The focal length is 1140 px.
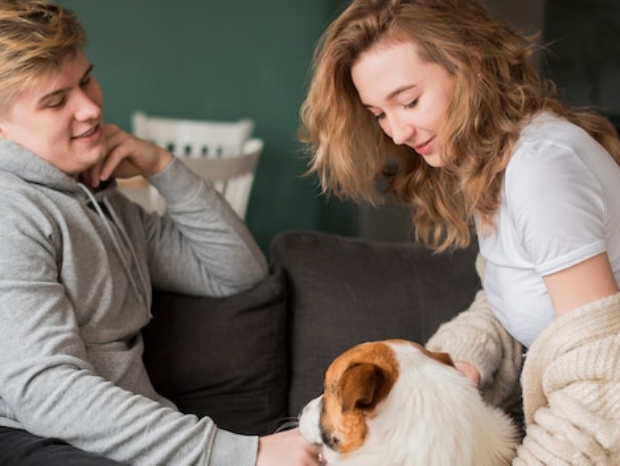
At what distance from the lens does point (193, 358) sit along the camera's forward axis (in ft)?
8.03

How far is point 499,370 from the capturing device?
7.55 ft

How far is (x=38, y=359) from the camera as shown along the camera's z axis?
1869mm

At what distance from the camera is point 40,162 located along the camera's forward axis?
2.08m

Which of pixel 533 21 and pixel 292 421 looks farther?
pixel 533 21

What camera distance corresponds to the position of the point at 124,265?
2230mm

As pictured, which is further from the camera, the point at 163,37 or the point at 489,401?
the point at 163,37

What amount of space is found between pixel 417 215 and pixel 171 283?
55 centimetres

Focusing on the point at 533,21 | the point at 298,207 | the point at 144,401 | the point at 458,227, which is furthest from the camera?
the point at 298,207

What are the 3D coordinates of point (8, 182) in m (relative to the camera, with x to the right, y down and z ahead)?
(-0.54, -0.09, 2.04)

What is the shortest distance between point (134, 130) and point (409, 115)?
2.90 metres

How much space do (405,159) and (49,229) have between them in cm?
74

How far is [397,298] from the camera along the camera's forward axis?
2586mm

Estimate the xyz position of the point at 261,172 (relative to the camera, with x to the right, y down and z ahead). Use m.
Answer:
(-0.22, -0.27, 5.07)

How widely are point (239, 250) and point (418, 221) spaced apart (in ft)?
1.28

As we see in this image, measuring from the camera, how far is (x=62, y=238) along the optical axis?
81.1 inches

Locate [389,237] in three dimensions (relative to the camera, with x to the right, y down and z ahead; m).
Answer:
(0.30, 0.02, 4.37)

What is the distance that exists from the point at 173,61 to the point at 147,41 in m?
0.14

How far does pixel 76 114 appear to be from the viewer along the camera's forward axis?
82.2 inches

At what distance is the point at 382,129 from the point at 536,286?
426 mm

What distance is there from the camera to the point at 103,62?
4.78 metres

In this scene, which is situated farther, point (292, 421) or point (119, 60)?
point (119, 60)

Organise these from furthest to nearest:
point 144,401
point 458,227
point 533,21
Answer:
point 533,21, point 458,227, point 144,401
